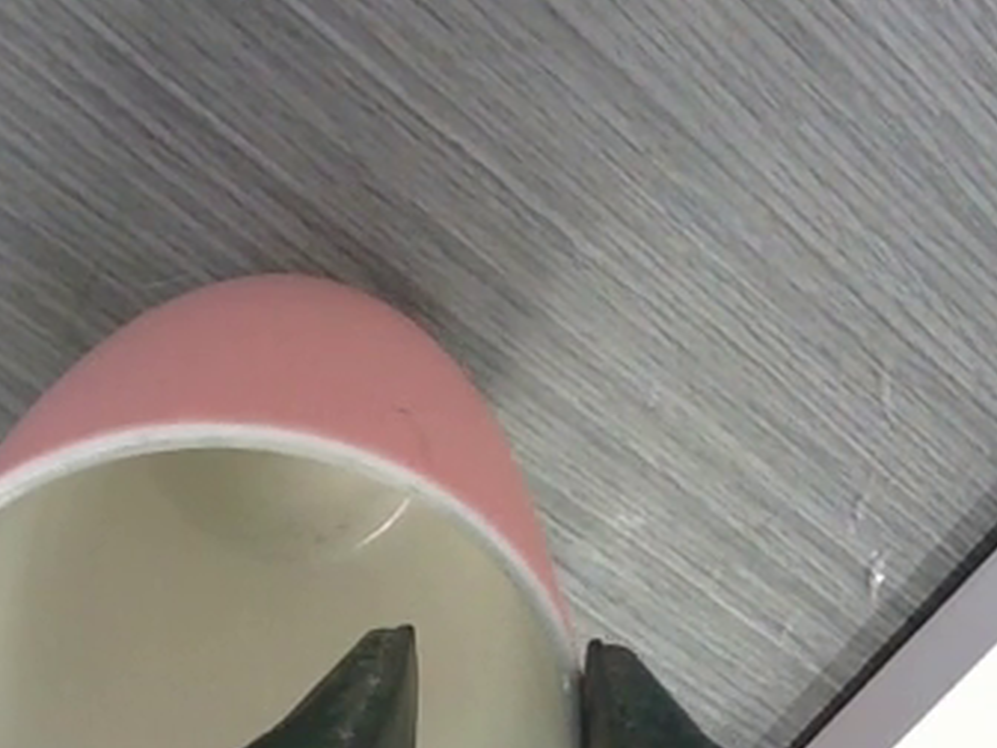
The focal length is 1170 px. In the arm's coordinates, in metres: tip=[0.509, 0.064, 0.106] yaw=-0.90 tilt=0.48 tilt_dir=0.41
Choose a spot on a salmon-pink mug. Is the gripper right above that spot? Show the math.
Salmon-pink mug: pixel (262, 476)
Going straight down, the gripper lands at: (439, 428)
Offset right in the picture: about -0.034 m
Offset up in the picture: about -0.006 m
Picture right, in the arm's axes = (cos(yaw), sin(yaw)) = (cos(-0.90), sin(-0.90)) = (0.622, -0.783)
Picture up, in the arm's axes = (-sin(yaw), cos(yaw)) = (0.783, 0.622)
Move = offset right * picture right + offset up * picture up = -0.034 * (0.622, -0.783) + (-0.006) * (0.783, 0.622) = (-0.026, 0.023) m
New position = tip + move = (0.509, 0.064) + (-0.026, 0.023) = (0.483, 0.087) m
Distance to move = sqrt((-0.026)^2 + 0.023^2) = 0.035 m
Lined up (within 0.02 m)? 0.035 >= 0.02, so no
